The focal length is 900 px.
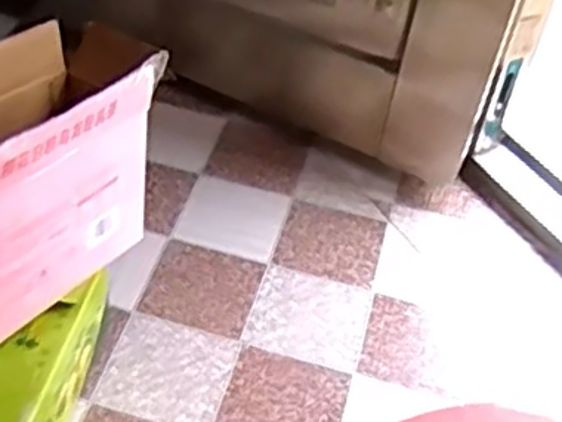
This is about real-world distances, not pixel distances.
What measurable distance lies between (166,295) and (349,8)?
1.466 feet

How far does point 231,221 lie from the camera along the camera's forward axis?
122.8 centimetres

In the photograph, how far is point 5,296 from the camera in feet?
2.78

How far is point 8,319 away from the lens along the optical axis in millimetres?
869

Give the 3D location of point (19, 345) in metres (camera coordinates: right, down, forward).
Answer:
(-0.261, 0.135, 0.885)

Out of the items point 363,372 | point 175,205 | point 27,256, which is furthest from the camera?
point 175,205

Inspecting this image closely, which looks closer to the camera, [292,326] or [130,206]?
[130,206]

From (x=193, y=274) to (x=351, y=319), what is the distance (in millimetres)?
208

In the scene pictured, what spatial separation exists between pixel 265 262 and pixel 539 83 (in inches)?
17.97

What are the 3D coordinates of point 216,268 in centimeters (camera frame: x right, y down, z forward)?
(-8.4, 7.5, 116.3)

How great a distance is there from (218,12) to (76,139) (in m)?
0.56

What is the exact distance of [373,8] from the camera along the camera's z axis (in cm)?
117.6

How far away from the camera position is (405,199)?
4.307 ft

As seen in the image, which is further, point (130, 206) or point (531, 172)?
point (531, 172)

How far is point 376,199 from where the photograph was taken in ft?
4.24

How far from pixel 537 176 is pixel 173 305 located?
58.3cm

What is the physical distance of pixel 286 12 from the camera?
4.125 feet

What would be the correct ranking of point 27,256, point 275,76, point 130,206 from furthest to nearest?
point 275,76 > point 130,206 > point 27,256

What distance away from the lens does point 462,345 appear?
3.699 feet

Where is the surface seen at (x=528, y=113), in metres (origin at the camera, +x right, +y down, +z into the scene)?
(0.350, -0.139, 1.303)

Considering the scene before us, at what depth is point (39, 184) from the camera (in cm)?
81.1

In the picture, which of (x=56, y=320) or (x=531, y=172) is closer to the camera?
(x=56, y=320)

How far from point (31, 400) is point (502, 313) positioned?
61.7 cm
